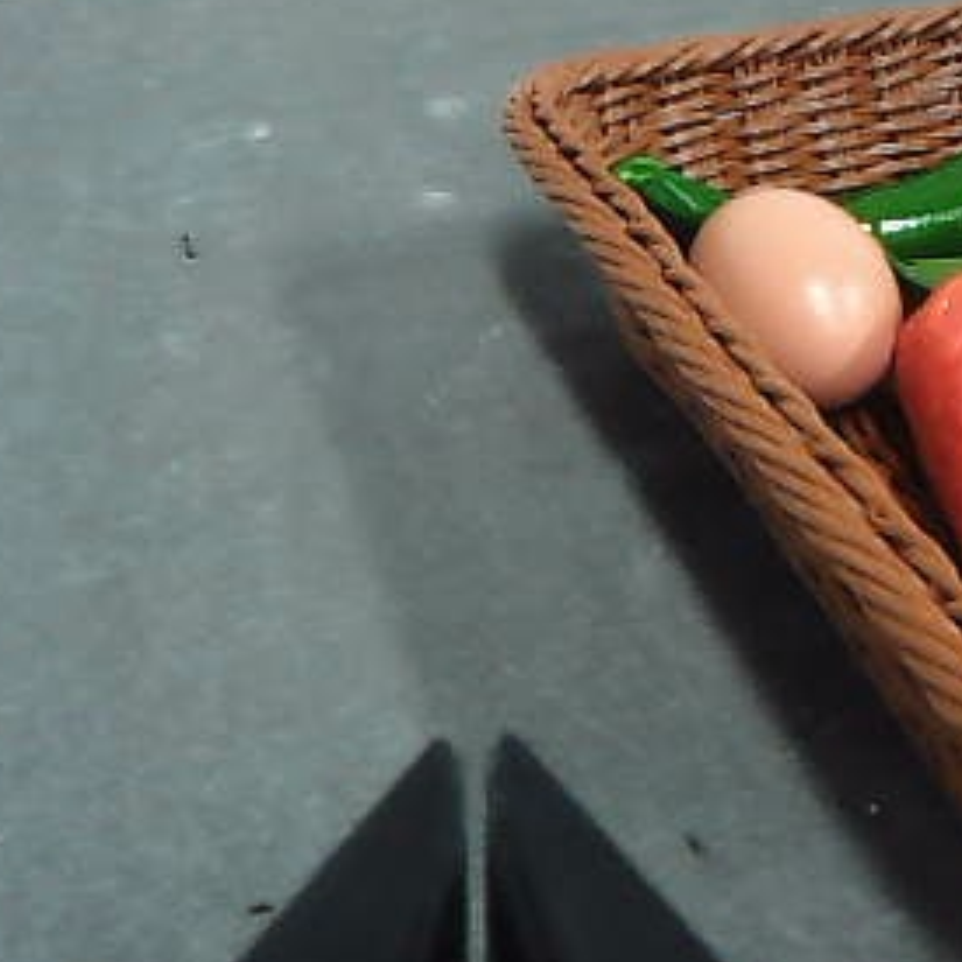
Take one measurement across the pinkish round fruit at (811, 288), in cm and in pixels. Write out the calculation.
Real span ≈ 5.3 cm
Opposite edges: (723, 207), (890, 361)
Apparent span = √((890 − 723)² + (361 − 207)²) = 227 px
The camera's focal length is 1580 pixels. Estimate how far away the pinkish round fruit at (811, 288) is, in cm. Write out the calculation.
Depth = focal length × real span / apparent span = 1580 × 5.3 / 227 = 36.9 cm
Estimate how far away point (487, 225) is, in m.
0.477
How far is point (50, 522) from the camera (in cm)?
35.9
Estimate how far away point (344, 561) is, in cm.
34.4
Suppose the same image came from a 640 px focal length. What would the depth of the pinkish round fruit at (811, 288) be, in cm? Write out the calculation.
Depth = focal length × real span / apparent span = 640 × 5.3 / 227 = 14.9 cm
